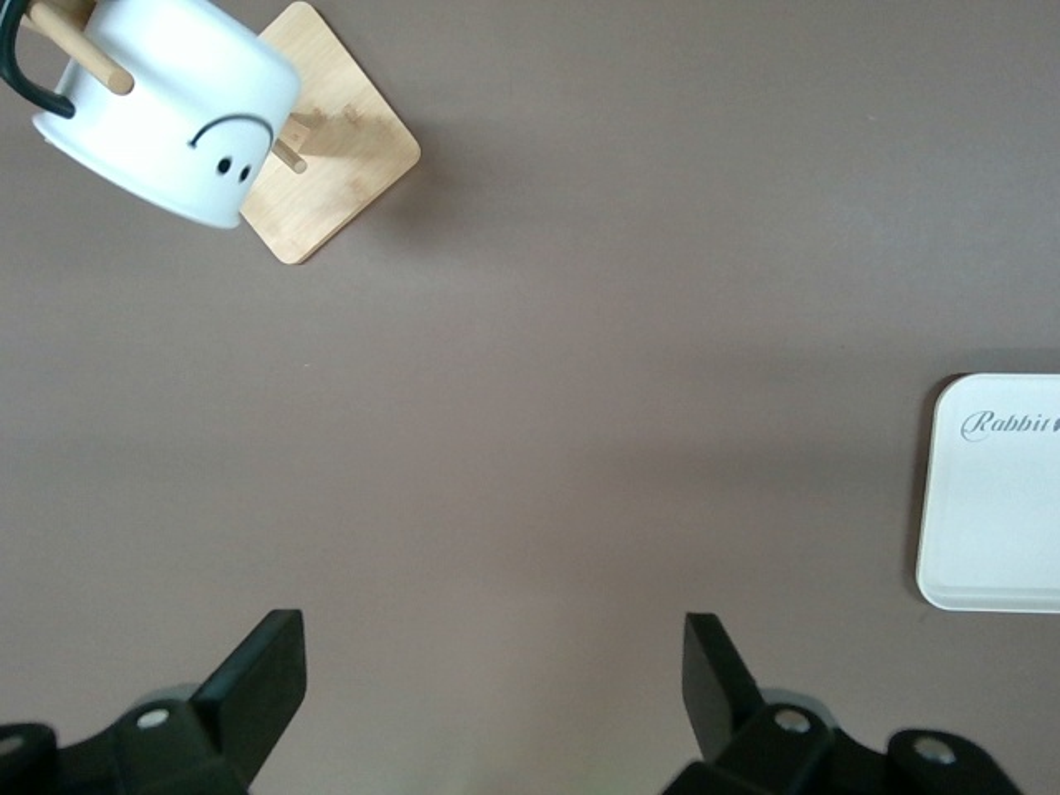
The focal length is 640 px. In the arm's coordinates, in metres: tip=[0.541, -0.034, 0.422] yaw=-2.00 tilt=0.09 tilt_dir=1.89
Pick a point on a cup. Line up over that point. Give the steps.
Cup: pixel (186, 141)
Spot straight below the gripper: (554, 403)
Error right in the picture ≈ -0.150 m
Error up in the picture ≈ 0.161 m
Picture right, in the arm's axes = (cos(yaw), sin(yaw)) = (cos(-2.00), sin(-2.00)) = (-0.416, -0.909)
Picture up, in the arm's axes = (-sin(yaw), cos(yaw)) = (0.909, -0.416)
Move = error right · picture right + error up · picture up = -0.150 · (-0.416, -0.909) + 0.161 · (0.909, -0.416) = (0.209, 0.069) m
Target = tip + move = (0.541, -0.034) + (0.209, 0.069) = (0.750, 0.035) m
Distance to move = √(0.209² + 0.069²) = 0.220 m
Lined up to begin with (within 0.02 m)? 0.220 ≥ 0.02, so no
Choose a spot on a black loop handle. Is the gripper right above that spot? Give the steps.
Black loop handle: pixel (57, 100)
Spot straight below the gripper: (554, 403)
Error right in the picture ≈ -0.192 m
Error up in the picture ≈ 0.174 m
Picture right, in the arm's axes = (cos(yaw), sin(yaw)) = (cos(-2.00), sin(-2.00)) = (-0.416, -0.909)
Picture up, in the arm's axes = (-sin(yaw), cos(yaw)) = (0.909, -0.416)
Move = error right · picture right + error up · picture up = -0.192 · (-0.416, -0.909) + 0.174 · (0.909, -0.416) = (0.238, 0.102) m
Target = tip + move = (0.541, -0.034) + (0.238, 0.102) = (0.779, 0.068) m
Distance to move = √(0.238² + 0.102²) = 0.259 m
Lined up (within 0.02 m)? 0.259 ≥ 0.02, so no
